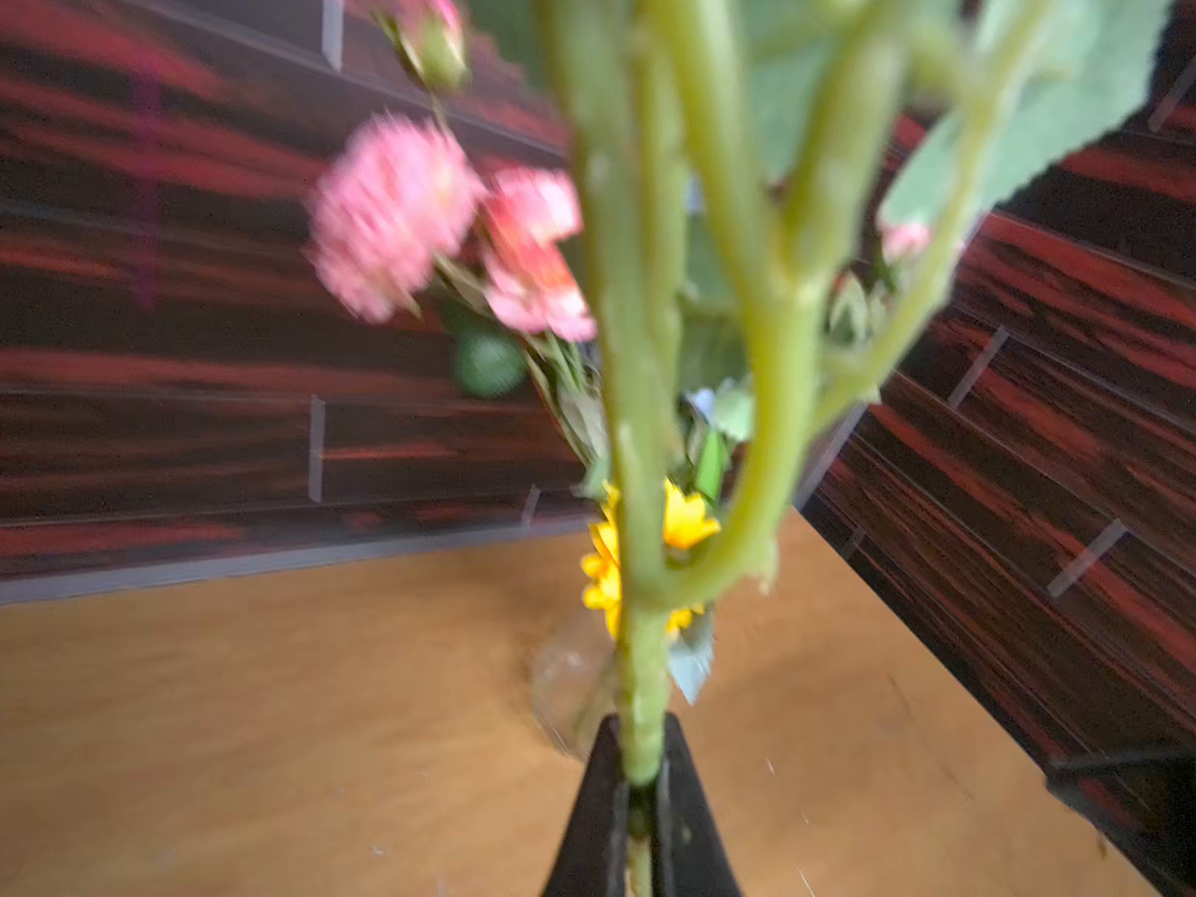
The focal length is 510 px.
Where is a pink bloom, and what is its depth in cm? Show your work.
Location: (391, 207)
Opposite edges: (330, 291), (449, 135)
Size in pixels = sqrt((449 - 330)**2 + (291 - 135)**2) = 196 px
Actual size ~ 7.4 cm
Depth = focal length * actual size / size in pixels = 510 * 7.4 / 196 = 19.3 cm
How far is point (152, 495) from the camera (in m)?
0.402
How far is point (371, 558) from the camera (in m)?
0.503
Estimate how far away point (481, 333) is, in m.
0.254
